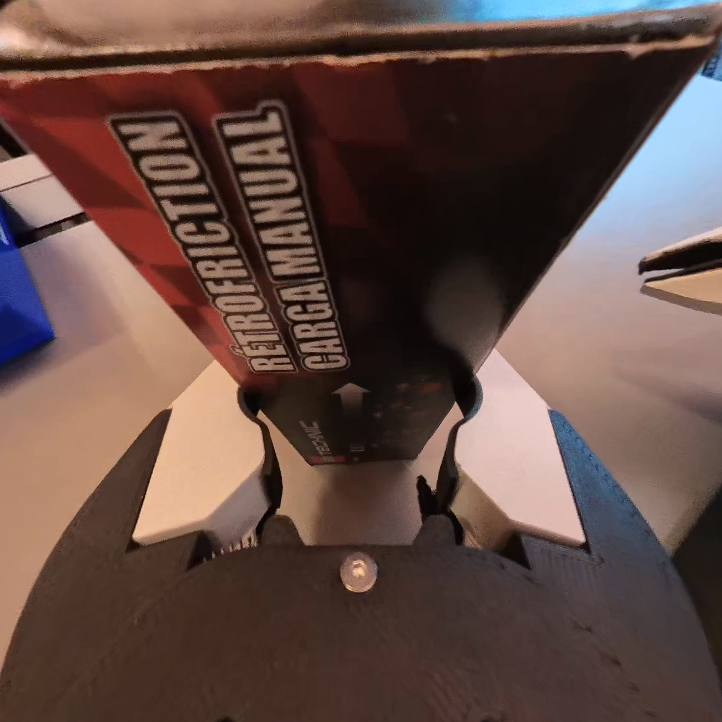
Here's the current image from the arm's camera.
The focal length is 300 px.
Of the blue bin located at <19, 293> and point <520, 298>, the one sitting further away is the blue bin located at <19, 293>.
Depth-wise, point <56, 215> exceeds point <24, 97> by 28 centimetres.
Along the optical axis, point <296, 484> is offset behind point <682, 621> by 14 centimetres.
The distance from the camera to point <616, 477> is 19 centimetres.
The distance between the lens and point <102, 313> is 25 centimetres.
